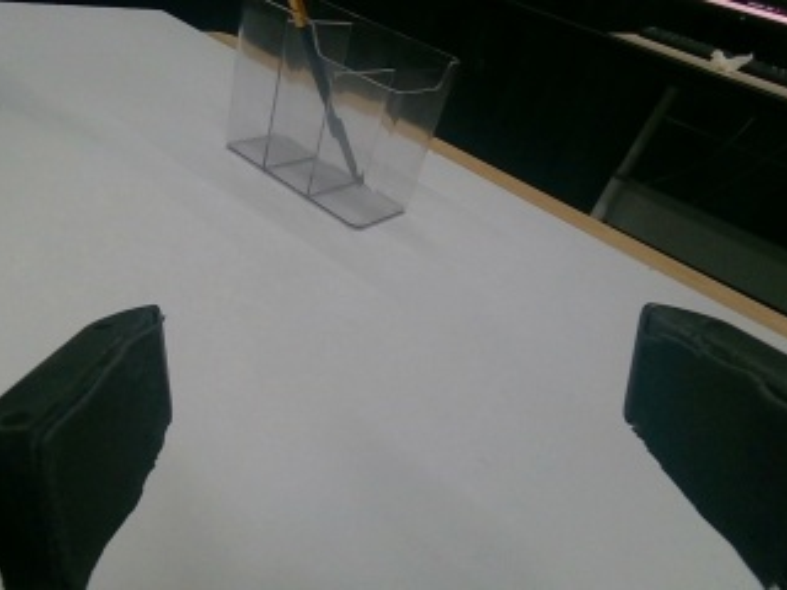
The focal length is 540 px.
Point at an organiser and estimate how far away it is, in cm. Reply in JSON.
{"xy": [338, 111], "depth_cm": 30.3}
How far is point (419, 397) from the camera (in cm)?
22.8
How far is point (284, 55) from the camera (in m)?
0.314
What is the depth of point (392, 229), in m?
0.341
